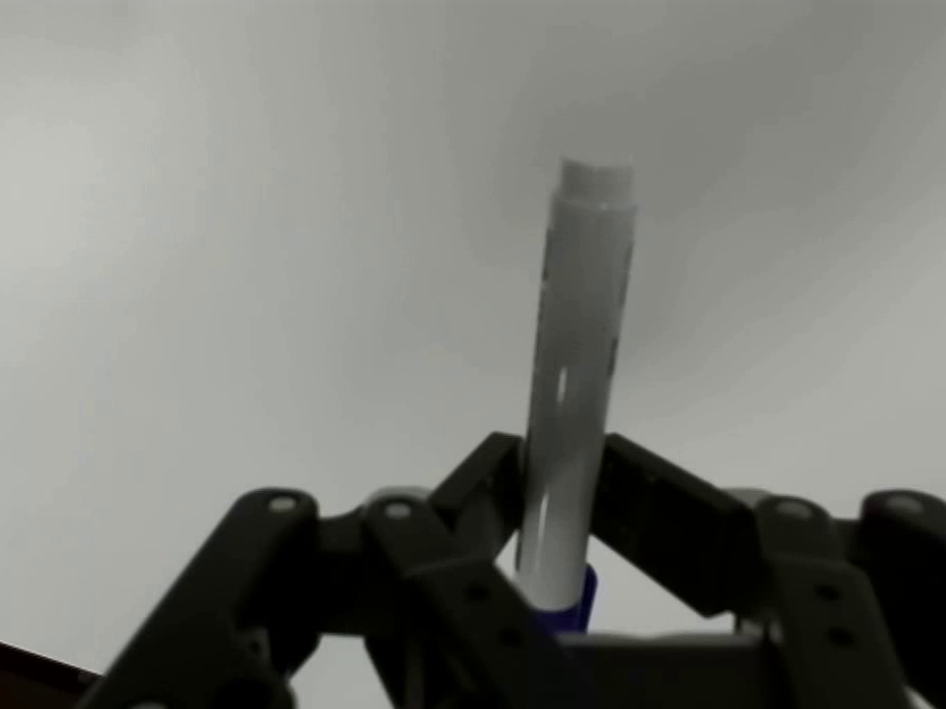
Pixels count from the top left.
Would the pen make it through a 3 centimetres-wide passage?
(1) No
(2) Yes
2
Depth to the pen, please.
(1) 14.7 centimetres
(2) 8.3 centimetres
1
